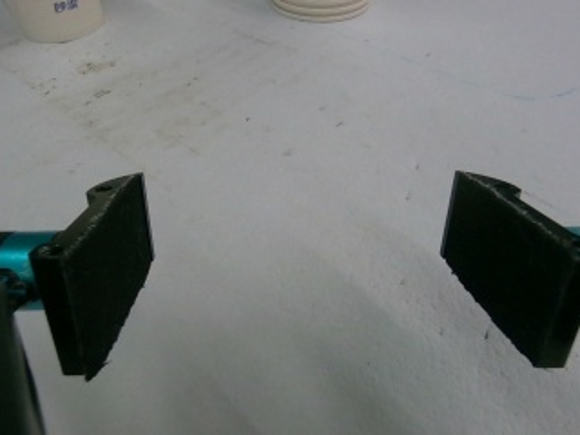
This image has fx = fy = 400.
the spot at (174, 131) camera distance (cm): 18.5
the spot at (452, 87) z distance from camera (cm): 21.1
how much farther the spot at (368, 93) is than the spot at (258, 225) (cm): 5.8
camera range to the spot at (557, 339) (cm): 7.5
